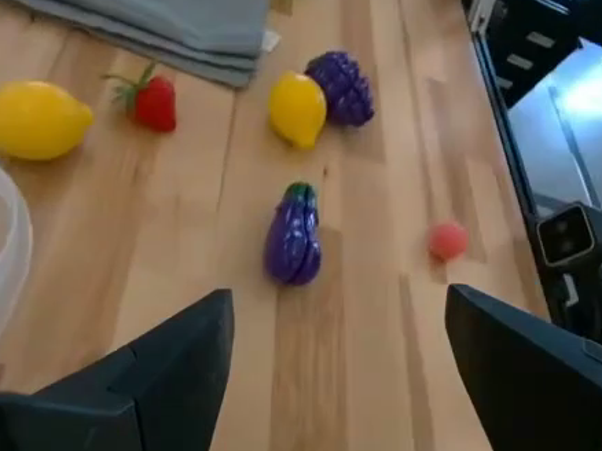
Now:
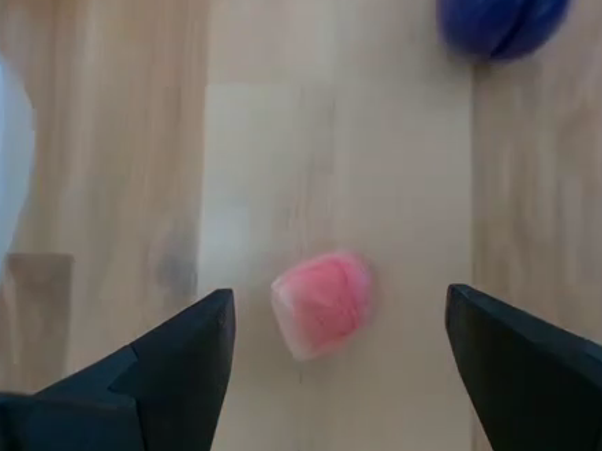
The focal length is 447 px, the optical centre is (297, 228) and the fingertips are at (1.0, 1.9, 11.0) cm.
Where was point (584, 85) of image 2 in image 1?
[328, 304]
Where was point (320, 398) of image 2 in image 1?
out of view
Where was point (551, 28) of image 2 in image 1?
[313, 273]
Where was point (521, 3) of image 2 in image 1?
[302, 257]
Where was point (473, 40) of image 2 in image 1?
[278, 272]
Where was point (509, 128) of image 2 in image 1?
[293, 322]
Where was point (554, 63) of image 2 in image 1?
[315, 291]
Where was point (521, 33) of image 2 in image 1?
[301, 273]
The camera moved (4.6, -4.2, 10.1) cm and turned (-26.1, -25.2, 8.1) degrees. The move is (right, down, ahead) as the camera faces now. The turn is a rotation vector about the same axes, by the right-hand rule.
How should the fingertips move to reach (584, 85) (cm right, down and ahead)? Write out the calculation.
In image 1: (328, 304)
Lens distortion: small, but the point shifts too little to triangulate reliably
Depth by eye ~ 13.9 cm
Right of the camera ~ 9.1 cm
Down from the camera ~ -4.5 cm
From the fingertips = (right, down, depth) - fingertips = (9.1, -4.5, 13.9) - (1.0, 1.9, 11.0) = (8.1, -6.4, 2.9) cm
Between the fingers? no
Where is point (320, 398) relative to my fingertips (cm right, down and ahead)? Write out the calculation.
In image 1: out of view, so can't triangulate
Depth by eye ~ 13.9 cm
Right of the camera = (x - centre x) * depth / focal length = (320 - 297) * 13.9 / 447 = 0.7 cm
Down from the camera = (y - centre y) * depth / focal length = (398 - 228) * 13.9 / 447 = 5.3 cm
From the fingertips = (right, down, depth) - fingertips = (0.7, 5.3, 13.9) - (1.0, 1.9, 11.0) = (-0.3, 3.4, 2.9) cm
Between the fingers? no
